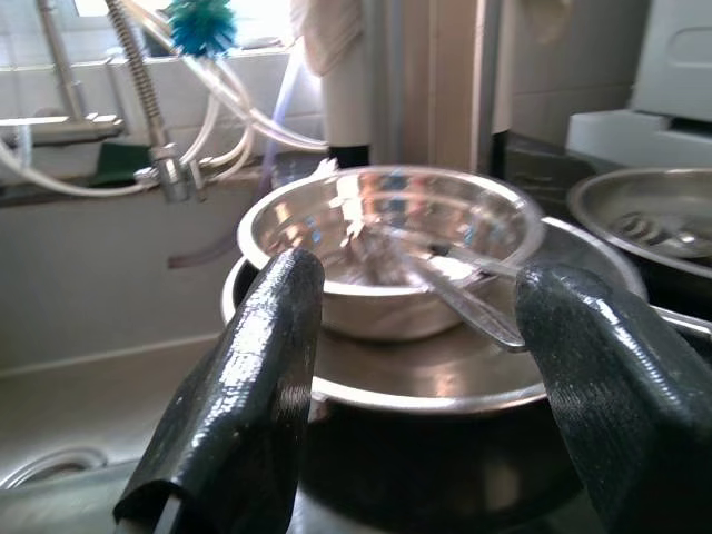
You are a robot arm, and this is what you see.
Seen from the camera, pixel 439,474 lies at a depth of 15.9cm.
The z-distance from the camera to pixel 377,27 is 35.6cm.
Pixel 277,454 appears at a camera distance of 6.1cm.
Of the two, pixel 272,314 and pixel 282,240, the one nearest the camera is pixel 272,314.
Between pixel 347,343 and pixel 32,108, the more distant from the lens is pixel 32,108.
